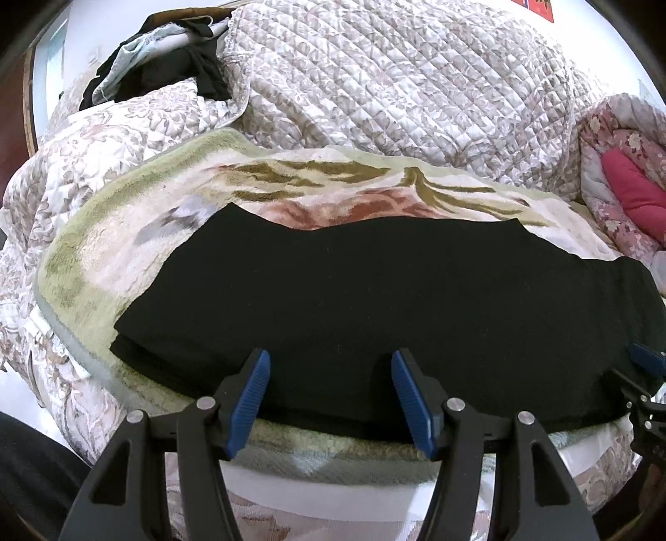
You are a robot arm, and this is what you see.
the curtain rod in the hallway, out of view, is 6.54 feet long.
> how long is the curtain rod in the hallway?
the curtain rod is 6.54 feet long.
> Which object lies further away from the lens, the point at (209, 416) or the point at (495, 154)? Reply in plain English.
That's the point at (495, 154).
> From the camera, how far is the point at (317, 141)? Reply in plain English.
462 mm.
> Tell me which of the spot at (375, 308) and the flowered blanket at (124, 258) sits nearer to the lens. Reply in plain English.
The spot at (375, 308) is closer.
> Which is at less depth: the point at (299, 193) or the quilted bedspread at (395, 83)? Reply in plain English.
Looks like the point at (299, 193).
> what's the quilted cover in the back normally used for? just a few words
covering a bed or furniture
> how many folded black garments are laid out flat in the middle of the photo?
there is one folded black garment in the middle.
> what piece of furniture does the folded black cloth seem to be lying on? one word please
bed
